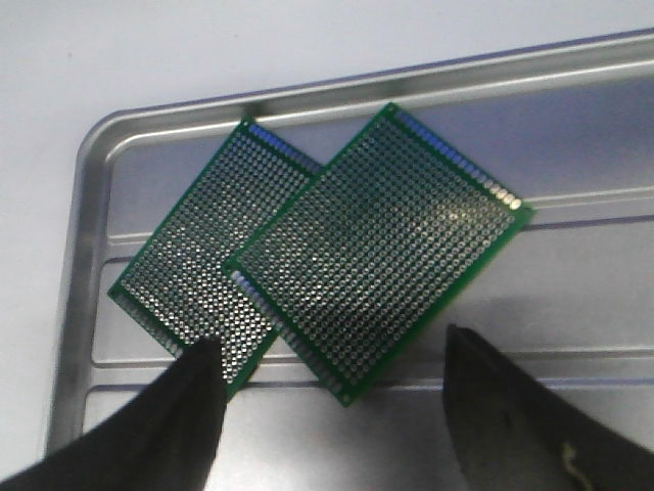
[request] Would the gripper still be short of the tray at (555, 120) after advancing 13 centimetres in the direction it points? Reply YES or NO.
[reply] NO
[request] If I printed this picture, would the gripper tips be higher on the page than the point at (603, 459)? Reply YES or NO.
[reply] YES
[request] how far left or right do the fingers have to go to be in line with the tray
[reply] 6.8 centimetres to the right
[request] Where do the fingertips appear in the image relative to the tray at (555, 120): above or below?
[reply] below
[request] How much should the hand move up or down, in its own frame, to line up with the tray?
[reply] 4.9 centimetres up
